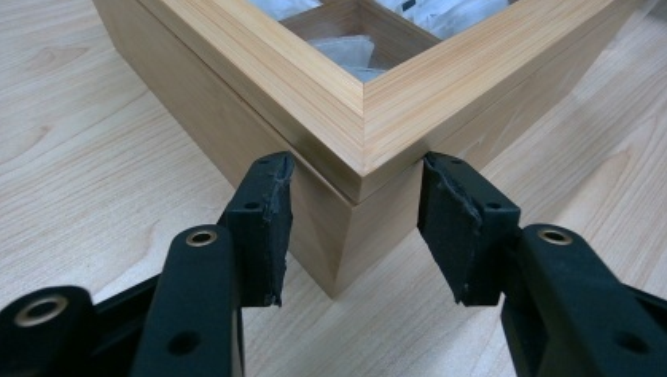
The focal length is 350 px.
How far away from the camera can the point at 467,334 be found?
0.143m

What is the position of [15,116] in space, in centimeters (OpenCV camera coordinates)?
(-18.2, -4.1, 19.6)

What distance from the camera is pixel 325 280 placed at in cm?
14.2

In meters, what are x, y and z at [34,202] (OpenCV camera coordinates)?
(-0.144, 0.007, 0.165)

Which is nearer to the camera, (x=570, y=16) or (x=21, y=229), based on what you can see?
(x=570, y=16)

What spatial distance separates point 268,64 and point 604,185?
205 millimetres

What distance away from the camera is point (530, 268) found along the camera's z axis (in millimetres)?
64

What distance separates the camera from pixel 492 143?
168 mm

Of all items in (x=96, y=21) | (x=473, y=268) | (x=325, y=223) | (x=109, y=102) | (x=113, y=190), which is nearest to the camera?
(x=473, y=268)

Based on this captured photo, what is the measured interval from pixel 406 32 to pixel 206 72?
82mm

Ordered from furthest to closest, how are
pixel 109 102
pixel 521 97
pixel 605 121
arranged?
pixel 605 121, pixel 109 102, pixel 521 97

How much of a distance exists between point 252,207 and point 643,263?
0.198m

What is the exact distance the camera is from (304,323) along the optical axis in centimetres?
14.2

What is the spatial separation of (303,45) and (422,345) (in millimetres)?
121

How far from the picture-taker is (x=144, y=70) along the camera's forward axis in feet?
0.670

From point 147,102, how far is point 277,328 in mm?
159

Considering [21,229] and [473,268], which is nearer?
[473,268]

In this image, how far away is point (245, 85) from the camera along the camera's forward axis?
9.4cm

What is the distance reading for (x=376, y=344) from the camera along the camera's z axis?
0.455 feet

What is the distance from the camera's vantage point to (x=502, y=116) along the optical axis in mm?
136

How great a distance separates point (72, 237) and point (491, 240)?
0.569 ft

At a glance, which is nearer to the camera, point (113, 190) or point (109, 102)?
point (113, 190)

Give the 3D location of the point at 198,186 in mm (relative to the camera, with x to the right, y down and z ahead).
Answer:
(-69, -1, 177)
